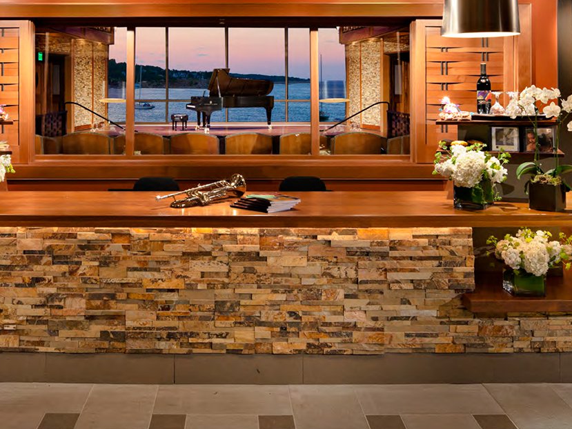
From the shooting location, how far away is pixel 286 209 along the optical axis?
4487 mm

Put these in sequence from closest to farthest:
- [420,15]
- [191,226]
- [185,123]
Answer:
[191,226] → [420,15] → [185,123]

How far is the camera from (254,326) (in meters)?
4.59

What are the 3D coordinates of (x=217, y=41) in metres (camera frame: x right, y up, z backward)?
(-1.38, 3.47, -15.48)

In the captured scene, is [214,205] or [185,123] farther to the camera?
[185,123]

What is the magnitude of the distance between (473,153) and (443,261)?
2.21ft

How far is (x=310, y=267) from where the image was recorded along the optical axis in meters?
4.57

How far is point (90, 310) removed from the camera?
4.53m

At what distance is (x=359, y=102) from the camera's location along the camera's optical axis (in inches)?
612

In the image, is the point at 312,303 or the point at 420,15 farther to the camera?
the point at 420,15

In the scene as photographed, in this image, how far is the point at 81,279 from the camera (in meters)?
4.51

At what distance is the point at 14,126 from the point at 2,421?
469 centimetres

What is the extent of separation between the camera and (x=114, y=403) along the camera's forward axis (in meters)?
4.30

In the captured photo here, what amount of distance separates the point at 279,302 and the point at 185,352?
628 millimetres

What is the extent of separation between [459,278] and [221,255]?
1388mm

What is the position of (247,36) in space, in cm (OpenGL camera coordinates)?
(-81, 377, -1633)

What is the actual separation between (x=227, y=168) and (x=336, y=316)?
380 centimetres

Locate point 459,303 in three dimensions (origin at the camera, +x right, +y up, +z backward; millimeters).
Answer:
(1001, -512, -4667)

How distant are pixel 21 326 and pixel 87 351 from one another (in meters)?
0.42

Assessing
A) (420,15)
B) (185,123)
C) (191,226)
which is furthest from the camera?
(185,123)

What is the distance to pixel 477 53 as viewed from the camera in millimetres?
8348

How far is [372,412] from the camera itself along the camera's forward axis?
4.27m

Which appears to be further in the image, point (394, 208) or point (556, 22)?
point (556, 22)
